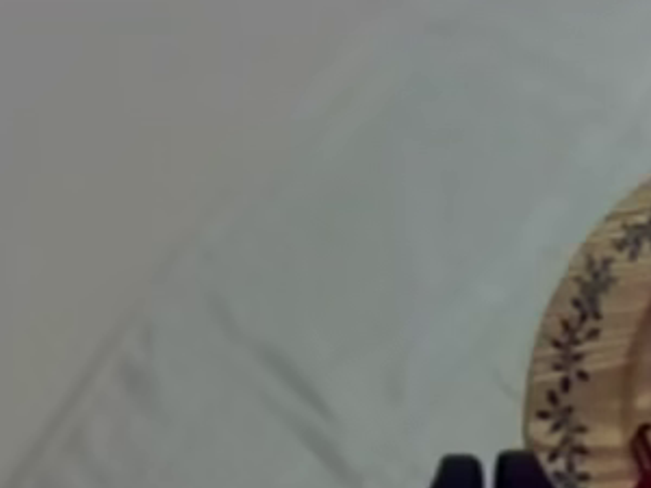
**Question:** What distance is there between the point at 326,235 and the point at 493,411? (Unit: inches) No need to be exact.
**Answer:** Around 7 in.

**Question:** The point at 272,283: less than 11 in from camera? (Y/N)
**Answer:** N.

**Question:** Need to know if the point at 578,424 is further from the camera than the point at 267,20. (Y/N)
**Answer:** N.

